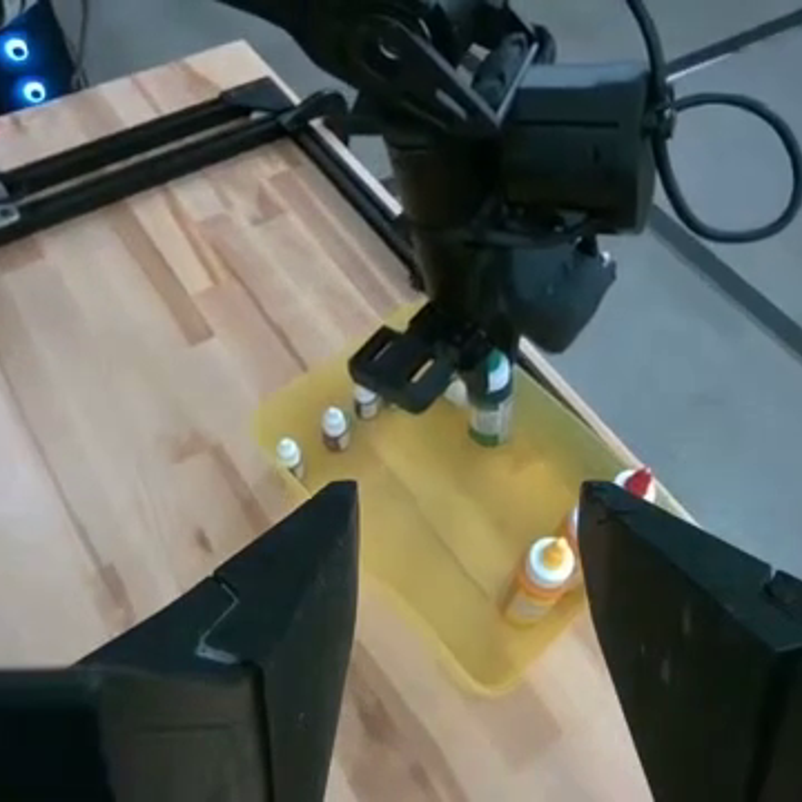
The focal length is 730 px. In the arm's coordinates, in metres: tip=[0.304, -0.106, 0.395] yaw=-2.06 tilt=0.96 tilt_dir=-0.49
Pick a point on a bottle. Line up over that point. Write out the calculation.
Bottle: pixel (549, 560)
Spot straight below the gripper: (432, 800)
Error right in the image ≈ 0.069 m
Error up in the image ≈ 0.117 m
Image right, in the arm's axes = (cos(yaw), sin(yaw)) = (cos(-2.06), sin(-2.06)) = (-0.470, -0.883)
Image up, in the arm's axes = (-sin(yaw), cos(yaw)) = (0.883, -0.470)
Move = error right × image right + error up × image up = 0.069 × (-0.470, -0.883) + 0.117 × (0.883, -0.470) = (0.071, -0.116) m
Target = tip + move = (0.304, -0.106) + (0.071, -0.116) = (0.375, -0.222) m
Distance to move = √(0.071² + (-0.116)²) = 0.136 m
Lined up before moving (within 0.02 m)? 0.136 ≥ 0.02, so no
